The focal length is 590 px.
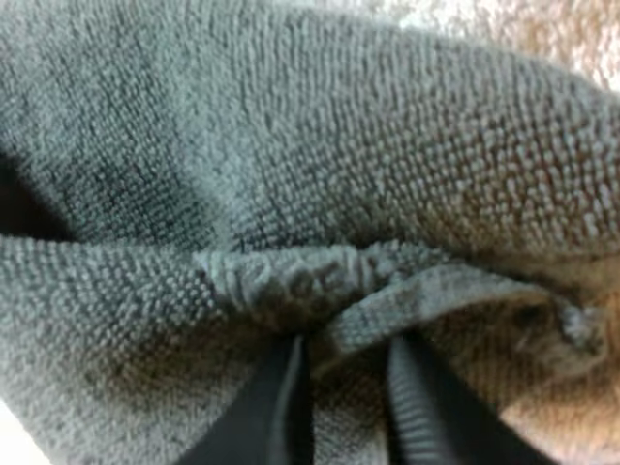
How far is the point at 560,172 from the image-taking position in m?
0.12

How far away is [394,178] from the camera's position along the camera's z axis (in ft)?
0.43

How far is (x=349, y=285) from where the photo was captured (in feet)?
0.42

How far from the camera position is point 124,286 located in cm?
13.4

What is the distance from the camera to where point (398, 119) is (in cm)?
12.9

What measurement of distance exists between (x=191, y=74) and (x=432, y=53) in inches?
2.29

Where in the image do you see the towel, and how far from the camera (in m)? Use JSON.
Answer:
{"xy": [292, 174], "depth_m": 0.136}

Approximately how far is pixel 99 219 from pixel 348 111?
0.241ft

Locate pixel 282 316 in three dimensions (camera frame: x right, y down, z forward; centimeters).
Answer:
(-0.8, 1.7, 13.2)

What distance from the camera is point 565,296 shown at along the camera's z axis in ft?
0.46

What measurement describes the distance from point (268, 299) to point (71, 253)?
4.8 cm

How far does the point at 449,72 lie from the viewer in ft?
0.42

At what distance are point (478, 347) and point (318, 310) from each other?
0.125 feet

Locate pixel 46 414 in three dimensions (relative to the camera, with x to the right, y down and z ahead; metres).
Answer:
(-0.066, 0.042, 0.145)

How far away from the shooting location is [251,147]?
5.50 inches
